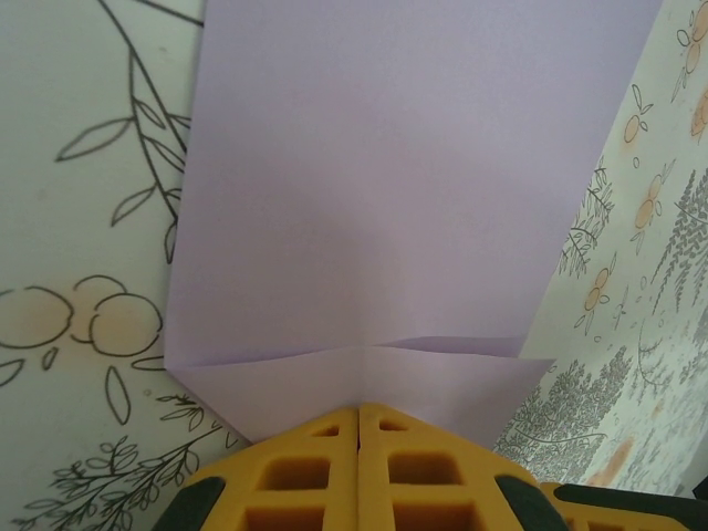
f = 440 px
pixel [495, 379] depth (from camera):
12.3 centimeters.
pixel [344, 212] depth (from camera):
7.3 centimeters.
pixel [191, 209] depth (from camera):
5.8 centimeters.
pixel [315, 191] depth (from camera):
6.8 centimeters.
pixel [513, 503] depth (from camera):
5.6 centimeters.
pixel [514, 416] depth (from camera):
14.7 centimeters.
